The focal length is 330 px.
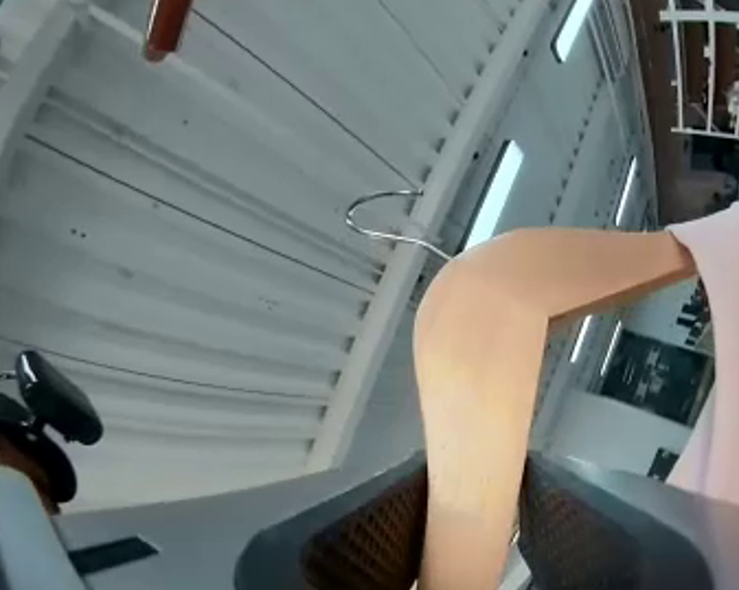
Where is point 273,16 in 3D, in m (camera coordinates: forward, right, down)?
(1.309, -0.526, -1.243)

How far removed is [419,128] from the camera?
1.956 metres

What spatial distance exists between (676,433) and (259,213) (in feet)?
20.506

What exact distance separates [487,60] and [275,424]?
2885 mm

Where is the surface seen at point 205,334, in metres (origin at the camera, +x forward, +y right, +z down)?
(1.613, -0.789, 0.184)

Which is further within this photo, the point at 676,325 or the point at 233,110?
the point at 676,325

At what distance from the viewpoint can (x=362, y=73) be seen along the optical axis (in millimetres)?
1645

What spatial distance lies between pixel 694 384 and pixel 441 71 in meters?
6.195

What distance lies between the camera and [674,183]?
12.696 feet

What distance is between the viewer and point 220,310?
5.342 ft

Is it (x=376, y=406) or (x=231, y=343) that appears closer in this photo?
(x=231, y=343)

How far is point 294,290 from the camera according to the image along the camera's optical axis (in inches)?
71.75

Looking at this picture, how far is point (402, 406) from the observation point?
2.558 metres

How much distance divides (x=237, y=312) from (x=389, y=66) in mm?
1544

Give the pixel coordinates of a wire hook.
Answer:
[382,233]

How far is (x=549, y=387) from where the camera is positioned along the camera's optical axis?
422.9 cm

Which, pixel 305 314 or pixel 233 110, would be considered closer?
pixel 233 110

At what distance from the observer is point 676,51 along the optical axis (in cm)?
221.8
